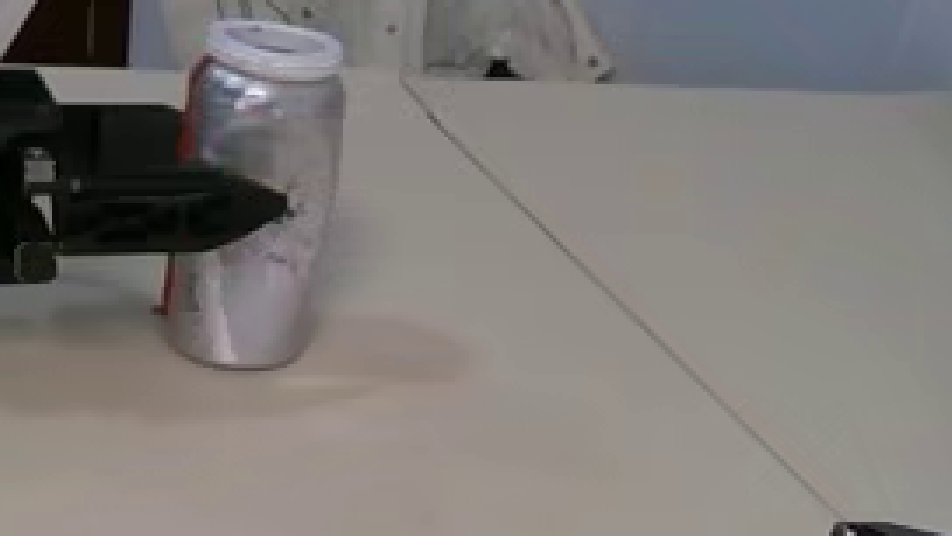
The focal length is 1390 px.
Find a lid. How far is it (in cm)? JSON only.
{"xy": [267, 50], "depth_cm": 42.6}
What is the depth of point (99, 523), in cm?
39.0
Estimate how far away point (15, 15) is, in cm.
39.1
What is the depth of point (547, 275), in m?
0.58
